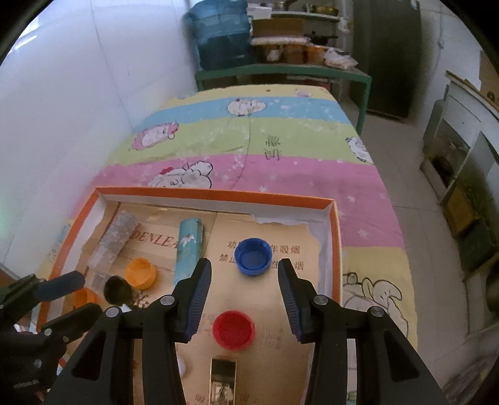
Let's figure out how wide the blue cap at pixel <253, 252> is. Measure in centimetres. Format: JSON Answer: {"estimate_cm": 3.0}
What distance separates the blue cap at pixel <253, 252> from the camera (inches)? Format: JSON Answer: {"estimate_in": 6.5}
